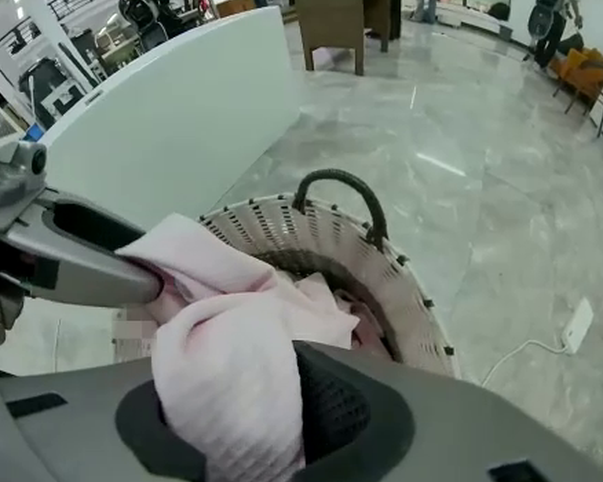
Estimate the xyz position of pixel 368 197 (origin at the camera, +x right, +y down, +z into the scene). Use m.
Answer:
(0.062, -0.039, 0.190)

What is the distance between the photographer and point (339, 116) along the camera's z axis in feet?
3.298

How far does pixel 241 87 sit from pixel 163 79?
1.031 feet

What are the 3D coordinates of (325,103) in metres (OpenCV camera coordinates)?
(0.161, -0.781, 1.083)

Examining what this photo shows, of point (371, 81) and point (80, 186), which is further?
point (371, 81)

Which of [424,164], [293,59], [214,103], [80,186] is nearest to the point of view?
[80,186]

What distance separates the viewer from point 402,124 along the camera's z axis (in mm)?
929

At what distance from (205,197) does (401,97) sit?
4.028 feet

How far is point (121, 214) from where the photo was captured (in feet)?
1.548

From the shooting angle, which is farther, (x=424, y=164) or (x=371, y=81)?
(x=371, y=81)

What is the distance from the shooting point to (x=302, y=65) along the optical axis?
57.25 inches

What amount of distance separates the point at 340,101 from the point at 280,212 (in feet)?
3.709

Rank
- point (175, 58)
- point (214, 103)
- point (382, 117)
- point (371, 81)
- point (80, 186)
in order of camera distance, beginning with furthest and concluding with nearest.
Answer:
1. point (371, 81)
2. point (382, 117)
3. point (214, 103)
4. point (175, 58)
5. point (80, 186)

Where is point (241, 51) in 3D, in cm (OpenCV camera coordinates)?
(-18.3, -67.3, 56.3)

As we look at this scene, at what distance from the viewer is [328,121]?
3.240 ft

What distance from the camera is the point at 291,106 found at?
3.092ft

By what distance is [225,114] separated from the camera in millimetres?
647

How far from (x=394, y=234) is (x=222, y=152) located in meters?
0.675

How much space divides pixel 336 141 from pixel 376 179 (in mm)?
284

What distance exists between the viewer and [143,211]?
0.535 m

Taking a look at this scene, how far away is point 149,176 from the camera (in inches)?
19.96

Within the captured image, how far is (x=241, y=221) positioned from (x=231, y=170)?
59.8cm

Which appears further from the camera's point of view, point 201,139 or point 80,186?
point 201,139
